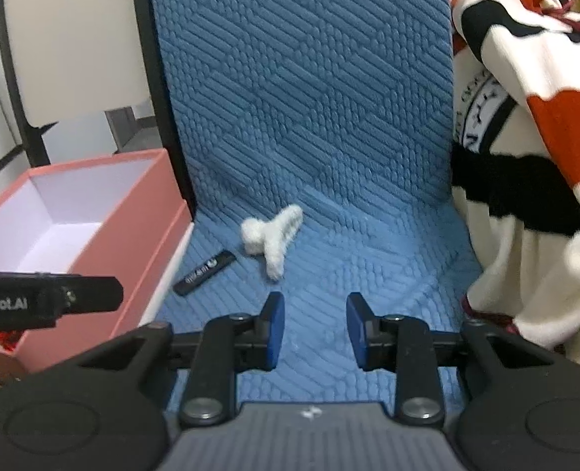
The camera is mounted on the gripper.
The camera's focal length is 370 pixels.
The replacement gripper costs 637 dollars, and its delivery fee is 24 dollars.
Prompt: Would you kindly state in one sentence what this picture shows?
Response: The picture shows a black two-fingered gripper facing a blue textured surface that holds a white object and a dark elongated object, with a pink box to the left and patterned fabric to the right.

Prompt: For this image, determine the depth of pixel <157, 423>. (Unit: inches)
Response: about 2.1 inches

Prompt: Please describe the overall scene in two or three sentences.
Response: A blue textured covering extends across the work surface and up behind it, with a small white object and a small dark elongated object resting on it. A pink box with a pale interior stands on the left, and a patterned fabric in white, black and orange-red hangs on the right. Black gripper parts are visible along the bottom of the view.

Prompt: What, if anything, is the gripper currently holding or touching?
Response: The gripper does not appear to be holding anything.

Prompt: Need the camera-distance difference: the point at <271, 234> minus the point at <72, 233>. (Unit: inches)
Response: about -5.5 inches

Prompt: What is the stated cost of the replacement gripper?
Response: 637 dollars

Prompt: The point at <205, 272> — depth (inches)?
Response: about 17.7 inches

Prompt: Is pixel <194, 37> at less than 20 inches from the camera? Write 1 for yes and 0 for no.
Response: 1

